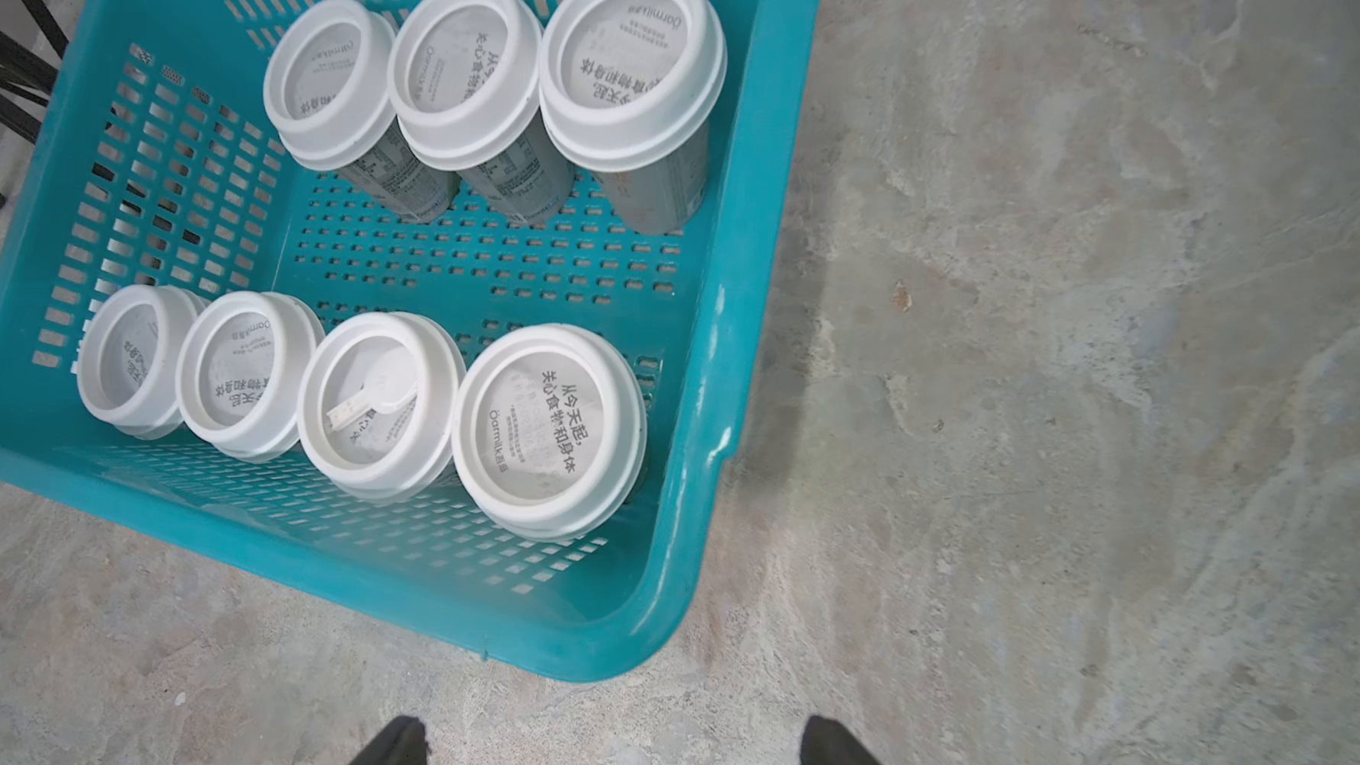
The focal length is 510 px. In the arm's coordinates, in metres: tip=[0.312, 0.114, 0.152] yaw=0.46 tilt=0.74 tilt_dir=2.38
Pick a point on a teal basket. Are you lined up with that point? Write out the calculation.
Teal basket: at (170, 193)
Spot straight below the gripper: (713, 640)
Gap right in the image ≈ -0.292 m
Gap up in the image ≈ 0.222 m
Image right, in the arm's axes = (cos(yaw), sin(yaw)) = (cos(0.46), sin(0.46)) = (0.896, 0.444)
Image up, in the arm's axes = (-sin(yaw), cos(yaw)) = (-0.444, 0.896)
Move = gap right × image right + gap up × image up = -0.292 × (0.896, 0.444) + 0.222 × (-0.444, 0.896) = (-0.360, 0.069) m
New position = tip + move = (0.312, 0.114) + (-0.360, 0.069) = (-0.048, 0.183) m
Length of the move = √((-0.360)² + 0.069²) = 0.367 m
Lined up (within 0.02 m)? 0.367 ≥ 0.02, so no
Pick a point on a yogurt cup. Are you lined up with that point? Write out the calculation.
Yogurt cup: at (327, 101)
Spot straight below the gripper: (713, 640)
Gap right in the image ≈ -0.162 m
Gap up in the image ≈ 0.229 m
Image right, in the arm's axes = (cos(yaw), sin(yaw)) = (cos(0.46), sin(0.46)) = (0.896, 0.444)
Image up, in the arm's axes = (-sin(yaw), cos(yaw)) = (-0.444, 0.896)
Move = gap right × image right + gap up × image up = -0.162 × (0.896, 0.444) + 0.229 × (-0.444, 0.896) = (-0.247, 0.133) m
New position = tip + move = (0.312, 0.114) + (-0.247, 0.133) = (0.065, 0.247) m
Length of the move = √((-0.247)² + 0.133²) = 0.281 m
Lined up (within 0.02 m)? 0.281 ≥ 0.02, so no
